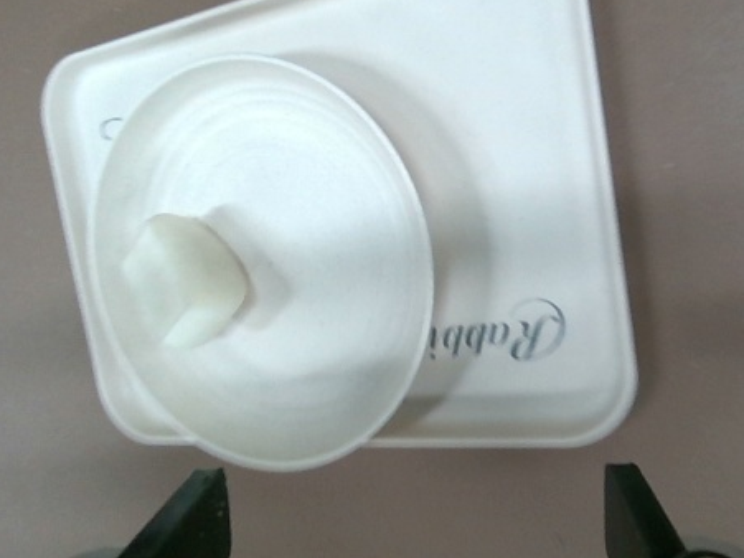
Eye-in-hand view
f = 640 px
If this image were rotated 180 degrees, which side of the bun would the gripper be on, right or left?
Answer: left
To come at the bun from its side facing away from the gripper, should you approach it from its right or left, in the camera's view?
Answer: left
